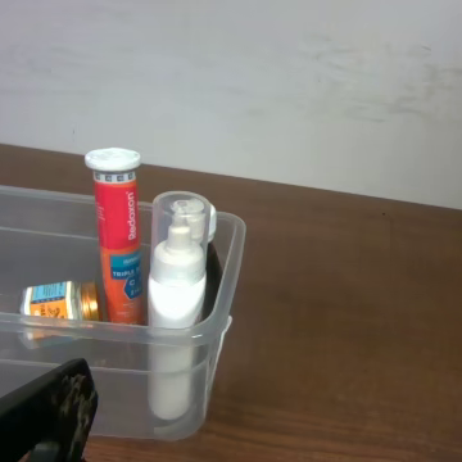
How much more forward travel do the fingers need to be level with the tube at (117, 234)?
Around 7.3 inches forward.
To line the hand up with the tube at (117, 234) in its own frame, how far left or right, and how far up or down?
The gripper should go 4.8 inches to the left and 2.0 inches down.
